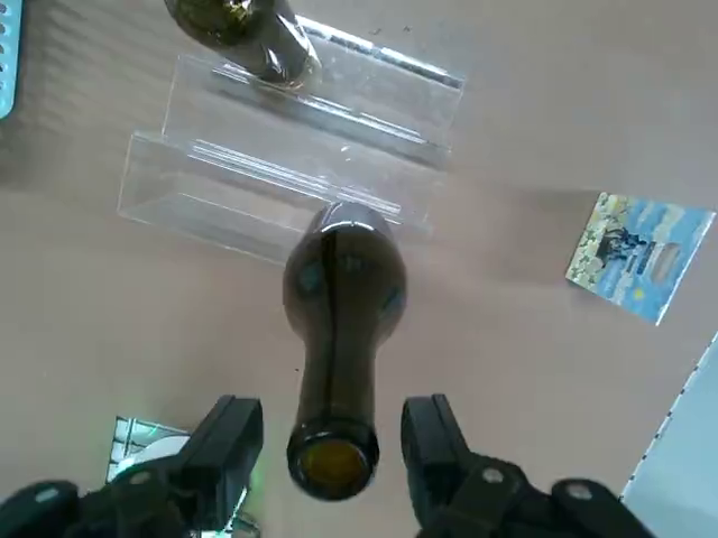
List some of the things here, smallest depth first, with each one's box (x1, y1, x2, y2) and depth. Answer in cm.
1. dark glass bottle: [165, 0, 313, 83]; 31.0 cm
2. shiny patterned card: [567, 193, 715, 325]; 47.7 cm

